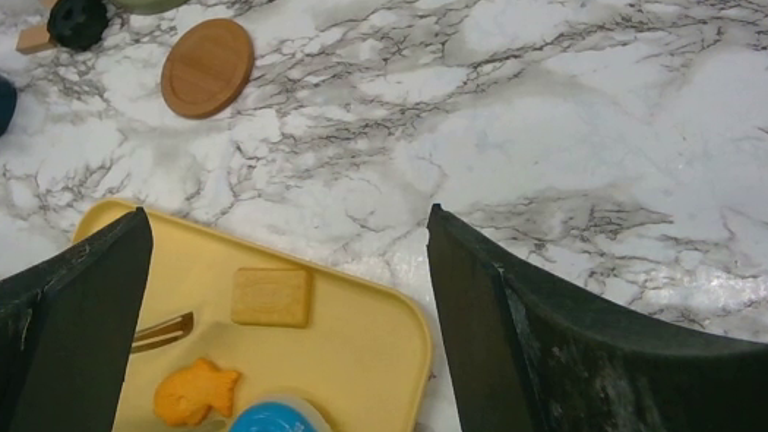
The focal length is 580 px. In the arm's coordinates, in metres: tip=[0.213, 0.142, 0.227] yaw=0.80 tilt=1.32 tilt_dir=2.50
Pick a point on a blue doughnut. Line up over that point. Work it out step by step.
Blue doughnut: at (275, 422)
Spot straight below the gripper: (469, 321)
Offset right in the picture ~ -0.109 m
Offset up in the picture ~ -0.051 m
Picture right, in the arm's axes = (cos(yaw), sin(yaw)) = (cos(0.80), sin(0.80)) = (0.697, 0.717)
Picture up, in the arm's axes = (-sin(yaw), cos(yaw)) = (-0.717, 0.697)
Move = offset right * picture right + offset up * picture up = -0.109 * (0.697, 0.717) + (-0.051) * (-0.717, 0.697) = (-0.039, -0.114) m
Target = tip + move = (0.213, 0.142) + (-0.039, -0.114) = (0.174, 0.028) m
Length of the move = sqrt((-0.039)**2 + (-0.114)**2) = 0.120 m
Lined up before moving (within 0.02 m)? 0.120 >= 0.02, so no
